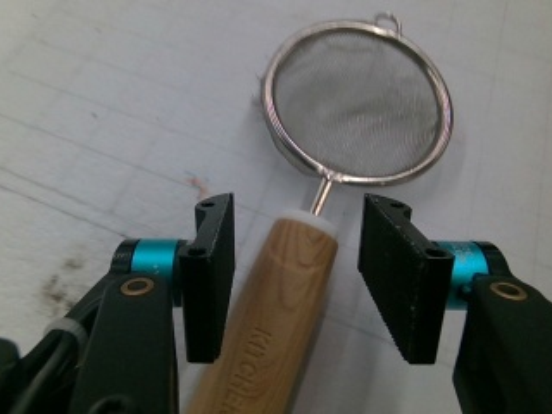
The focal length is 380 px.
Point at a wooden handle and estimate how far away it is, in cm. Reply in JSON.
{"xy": [247, 382], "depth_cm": 9.8}
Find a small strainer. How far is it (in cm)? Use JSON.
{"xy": [357, 97], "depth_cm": 15.4}
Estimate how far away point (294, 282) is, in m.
0.107
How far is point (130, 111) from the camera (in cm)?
15.1
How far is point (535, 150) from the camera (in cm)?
14.9
